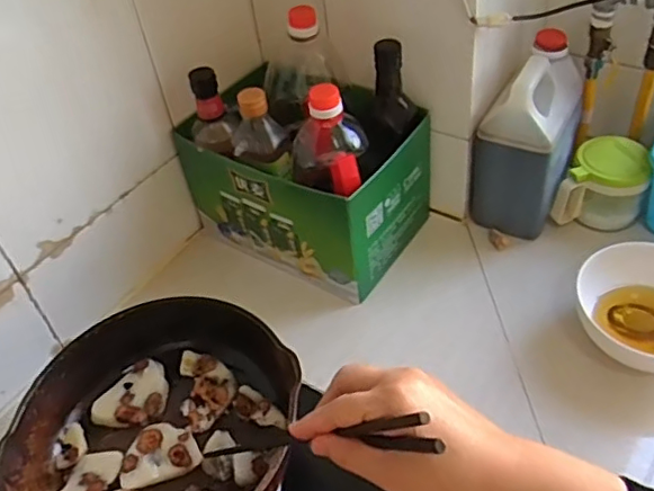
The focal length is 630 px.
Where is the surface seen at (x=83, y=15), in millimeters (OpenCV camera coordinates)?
(-245, -233, 620)

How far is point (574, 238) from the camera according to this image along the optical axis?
0.81 m

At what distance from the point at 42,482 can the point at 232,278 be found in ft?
1.05

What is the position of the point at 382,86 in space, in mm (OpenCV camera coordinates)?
(63, -183, 706)

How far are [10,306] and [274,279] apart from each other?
0.30 metres

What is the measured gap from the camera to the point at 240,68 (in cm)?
87.8

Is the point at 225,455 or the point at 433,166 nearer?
the point at 225,455

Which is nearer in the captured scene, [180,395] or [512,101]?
[180,395]

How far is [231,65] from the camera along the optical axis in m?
0.88

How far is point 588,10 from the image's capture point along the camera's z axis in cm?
74.4

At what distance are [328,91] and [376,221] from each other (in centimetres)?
16.3

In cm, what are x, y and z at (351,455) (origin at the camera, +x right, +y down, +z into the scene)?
(1.5, 12.6, 39.3)

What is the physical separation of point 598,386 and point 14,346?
2.059 ft

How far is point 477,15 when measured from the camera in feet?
2.11

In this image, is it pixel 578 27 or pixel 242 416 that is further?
pixel 578 27

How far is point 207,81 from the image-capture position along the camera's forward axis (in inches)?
28.15

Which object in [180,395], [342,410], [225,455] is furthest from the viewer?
[180,395]

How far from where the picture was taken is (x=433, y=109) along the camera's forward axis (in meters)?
0.75

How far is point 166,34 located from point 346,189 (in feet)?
1.30

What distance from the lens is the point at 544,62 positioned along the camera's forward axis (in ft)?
2.30

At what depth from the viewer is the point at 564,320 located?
0.72m

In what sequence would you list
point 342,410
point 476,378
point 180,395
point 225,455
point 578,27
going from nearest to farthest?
1. point 342,410
2. point 225,455
3. point 180,395
4. point 476,378
5. point 578,27

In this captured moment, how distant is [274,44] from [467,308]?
0.42m
